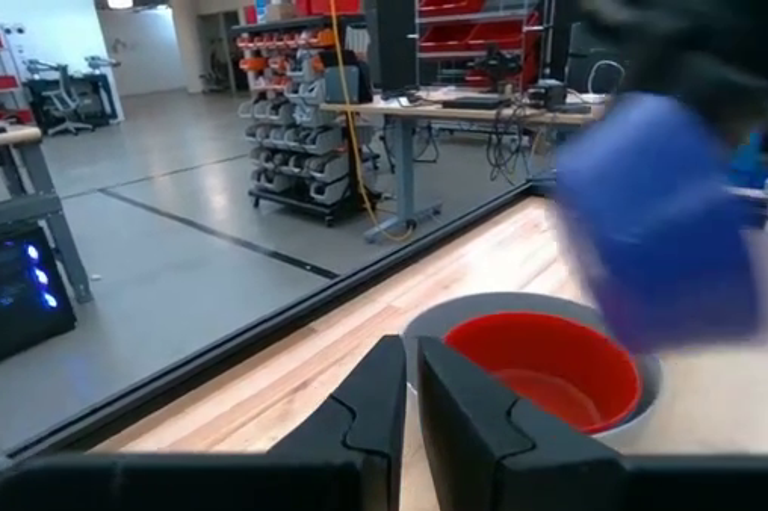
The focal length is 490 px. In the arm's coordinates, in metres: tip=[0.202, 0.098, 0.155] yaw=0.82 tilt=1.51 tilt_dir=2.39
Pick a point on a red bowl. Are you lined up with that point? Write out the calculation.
Red bowl: pixel (543, 371)
Where the gripper would land if lowered vertically: below the picture
Offset right in the picture ≈ 0.110 m
Offset up in the picture ≈ 0.196 m
Picture right, in the arm's axes = (cos(yaw), sin(yaw)) = (cos(0.82), sin(0.82)) = (0.682, 0.731)
Picture up, in the arm's axes = (-sin(yaw), cos(yaw)) = (-0.731, 0.682)
Move = offset right × picture right + offset up × picture up = 0.110 × (0.682, 0.731) + 0.196 × (-0.731, 0.682) = (-0.068, 0.214) m
Target = tip + move = (0.202, 0.098) + (-0.068, 0.214) = (0.134, 0.312) m
Length of the move = √((-0.068)² + 0.214²) = 0.225 m
Lined up (within 0.02 m)? 0.225 ≥ 0.02, so no
